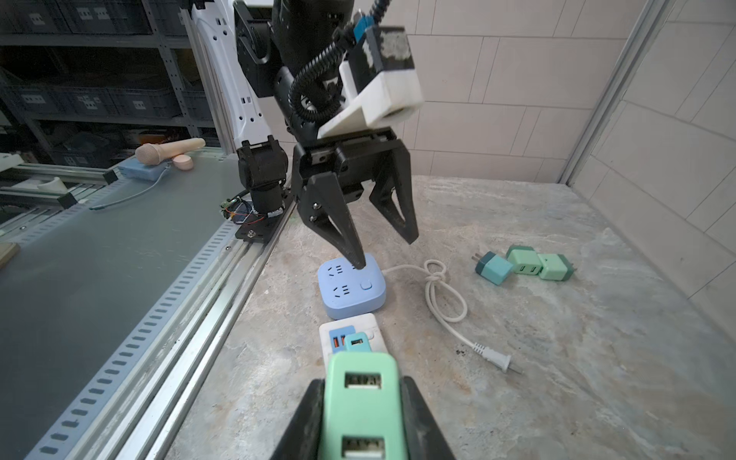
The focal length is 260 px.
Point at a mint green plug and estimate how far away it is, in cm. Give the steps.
Location: (522, 256)
Edges: (523, 274), (525, 246)
Size in the image = sqrt((525 - 523)^2 + (274 - 246)^2) = 28 px
Physical size: about 5.1 cm
Depth = focal length * physical size / size in the image = 260 * 5.1 / 28 = 47.4 cm
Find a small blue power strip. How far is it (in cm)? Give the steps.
Location: (351, 289)
Edges: (320, 293), (384, 278)
Size in the image = sqrt((384 - 320)^2 + (293 - 278)^2) = 66 px
Physical size: about 9.8 cm
Depth = focal length * physical size / size in the image = 260 * 9.8 / 66 = 38.6 cm
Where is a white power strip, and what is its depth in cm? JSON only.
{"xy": [361, 323], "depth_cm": 35.3}
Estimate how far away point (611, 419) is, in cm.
29.9
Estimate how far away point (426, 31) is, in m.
0.610
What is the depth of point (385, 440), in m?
0.066
